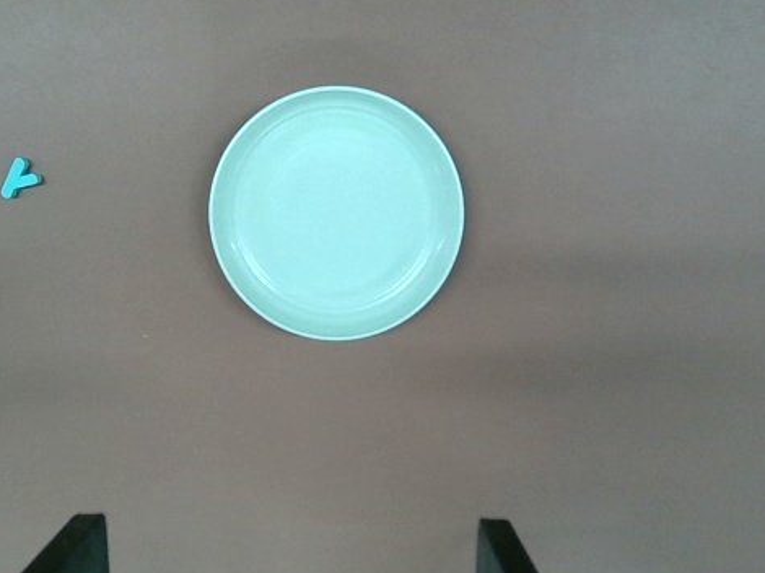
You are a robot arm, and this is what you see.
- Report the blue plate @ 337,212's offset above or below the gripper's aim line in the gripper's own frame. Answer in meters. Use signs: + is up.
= 0.092
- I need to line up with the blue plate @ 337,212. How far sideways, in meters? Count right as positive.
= 0.013
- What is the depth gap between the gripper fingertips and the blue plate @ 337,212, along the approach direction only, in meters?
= 0.356
